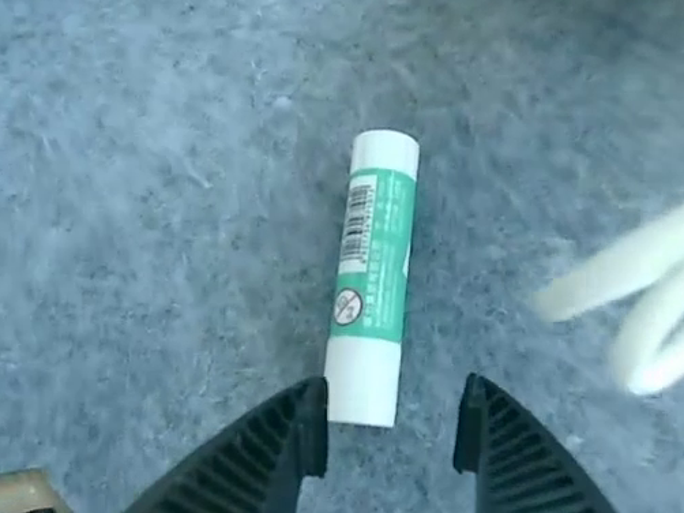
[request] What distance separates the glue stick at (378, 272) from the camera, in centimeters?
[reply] ~16.2 cm
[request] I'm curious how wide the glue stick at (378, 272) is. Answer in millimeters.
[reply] ~19 mm
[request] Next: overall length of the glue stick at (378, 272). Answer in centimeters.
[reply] ~8.2 cm
